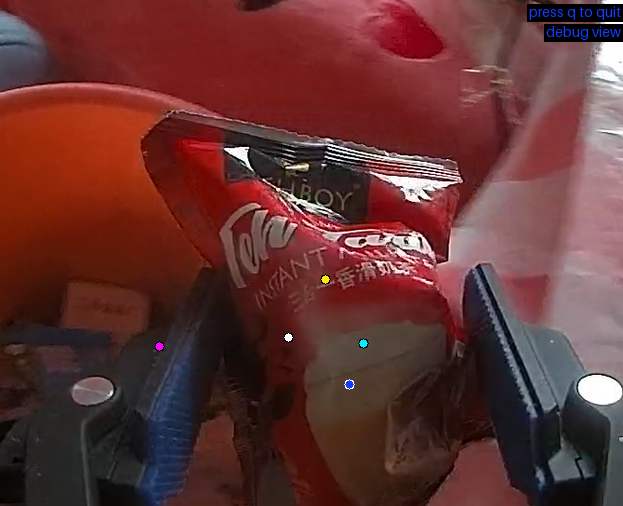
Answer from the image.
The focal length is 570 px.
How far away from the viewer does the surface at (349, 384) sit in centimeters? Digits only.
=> 9.3
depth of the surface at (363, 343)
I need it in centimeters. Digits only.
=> 9.5
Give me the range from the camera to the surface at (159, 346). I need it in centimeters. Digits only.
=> 9.3
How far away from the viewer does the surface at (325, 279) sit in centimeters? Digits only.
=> 9.7
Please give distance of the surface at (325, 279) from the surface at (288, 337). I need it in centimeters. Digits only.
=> 1.2
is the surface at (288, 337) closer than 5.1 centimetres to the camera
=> nope
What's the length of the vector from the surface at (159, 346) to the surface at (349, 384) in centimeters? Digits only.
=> 3.2
